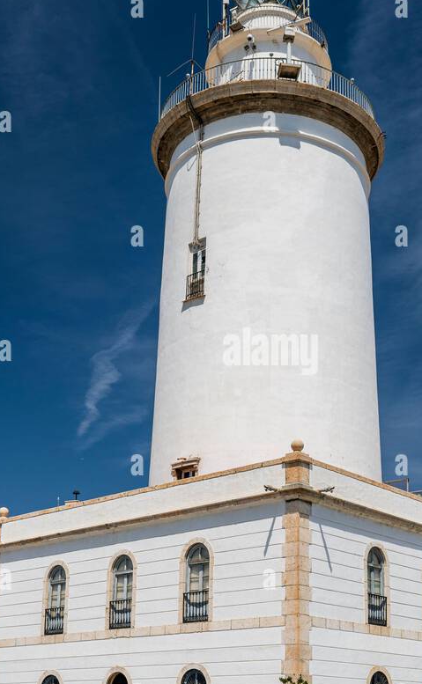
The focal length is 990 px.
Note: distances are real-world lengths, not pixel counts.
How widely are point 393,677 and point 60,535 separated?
1094 cm

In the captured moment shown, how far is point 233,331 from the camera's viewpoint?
29.3m

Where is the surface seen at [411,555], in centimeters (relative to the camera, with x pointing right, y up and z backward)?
(569, -605, -2762)

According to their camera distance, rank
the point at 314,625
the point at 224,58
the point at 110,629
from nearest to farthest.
1. the point at 314,625
2. the point at 110,629
3. the point at 224,58

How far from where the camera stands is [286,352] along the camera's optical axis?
28.9 metres

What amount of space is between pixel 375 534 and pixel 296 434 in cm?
372

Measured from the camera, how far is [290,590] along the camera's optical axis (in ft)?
74.9

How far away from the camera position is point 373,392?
31.0 metres

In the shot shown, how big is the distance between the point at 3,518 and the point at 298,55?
734 inches

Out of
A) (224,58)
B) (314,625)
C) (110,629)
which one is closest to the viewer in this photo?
(314,625)

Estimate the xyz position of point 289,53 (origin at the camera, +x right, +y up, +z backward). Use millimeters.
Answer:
(2670, 9761, -34007)

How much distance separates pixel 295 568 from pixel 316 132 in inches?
596

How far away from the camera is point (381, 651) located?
83.0 ft

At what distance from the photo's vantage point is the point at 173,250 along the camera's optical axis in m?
32.6

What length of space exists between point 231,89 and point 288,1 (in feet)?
21.7

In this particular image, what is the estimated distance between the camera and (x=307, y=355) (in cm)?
2902

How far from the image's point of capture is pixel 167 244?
33197 mm

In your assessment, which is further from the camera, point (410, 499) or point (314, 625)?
point (410, 499)

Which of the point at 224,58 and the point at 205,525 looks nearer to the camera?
the point at 205,525

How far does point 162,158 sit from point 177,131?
1.65 metres

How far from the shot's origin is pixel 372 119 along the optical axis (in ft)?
110

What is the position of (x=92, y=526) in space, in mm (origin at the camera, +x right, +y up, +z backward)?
(-3457, -5428, -29098)
